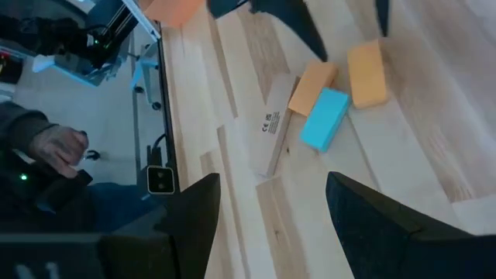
[request] Give the fingertip-relative position of the tan block located at (367, 78), gripper frame. Report lengths in centimeters.
[reply] Right: 10.1 centimetres, then up: 2.8 centimetres, then forward: 14.8 centimetres.
